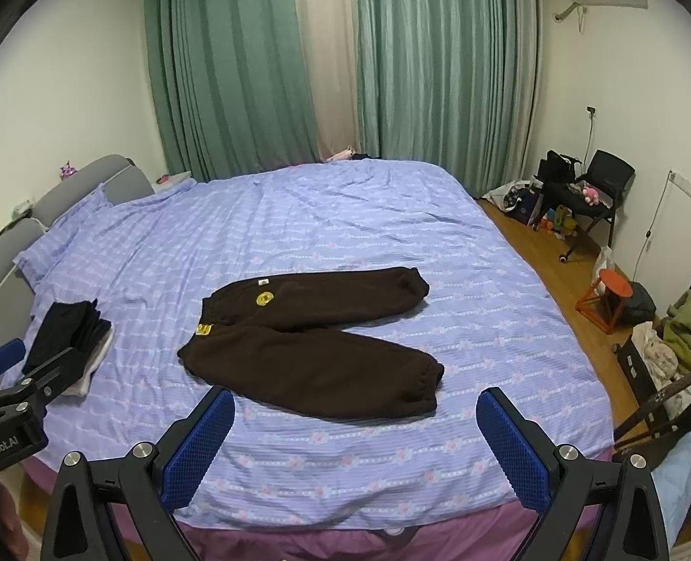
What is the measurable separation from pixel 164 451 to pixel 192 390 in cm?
54.3

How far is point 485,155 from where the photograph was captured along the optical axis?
2.215 meters

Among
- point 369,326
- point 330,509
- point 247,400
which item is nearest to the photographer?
point 330,509

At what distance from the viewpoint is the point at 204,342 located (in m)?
0.565

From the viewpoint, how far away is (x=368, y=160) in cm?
160.7

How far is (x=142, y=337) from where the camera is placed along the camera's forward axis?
24.85 inches

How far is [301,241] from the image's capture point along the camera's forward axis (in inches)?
34.86

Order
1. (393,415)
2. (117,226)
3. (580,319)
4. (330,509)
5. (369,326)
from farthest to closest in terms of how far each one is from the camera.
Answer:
(580,319), (117,226), (369,326), (393,415), (330,509)

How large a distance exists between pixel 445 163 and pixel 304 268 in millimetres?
2030

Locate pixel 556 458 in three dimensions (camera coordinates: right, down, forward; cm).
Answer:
(6.3, 5.2, 5.8)

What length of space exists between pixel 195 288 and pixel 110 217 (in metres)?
0.794

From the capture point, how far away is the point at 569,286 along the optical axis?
58.45 inches

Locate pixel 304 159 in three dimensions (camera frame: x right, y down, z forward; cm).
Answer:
(-35.4, -103.2, 232.1)

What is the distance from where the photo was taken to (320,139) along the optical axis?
216.6 centimetres

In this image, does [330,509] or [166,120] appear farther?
[166,120]

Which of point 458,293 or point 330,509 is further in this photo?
point 458,293

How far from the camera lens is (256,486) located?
37.3cm

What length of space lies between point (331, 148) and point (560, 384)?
2234 millimetres

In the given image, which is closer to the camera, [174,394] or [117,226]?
[174,394]

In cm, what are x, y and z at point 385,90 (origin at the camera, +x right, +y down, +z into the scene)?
(29.0, -147.0, 189.9)

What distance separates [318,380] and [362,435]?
4.96 inches

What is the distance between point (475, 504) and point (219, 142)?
8.946 feet

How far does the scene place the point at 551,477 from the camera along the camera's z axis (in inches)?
2.07
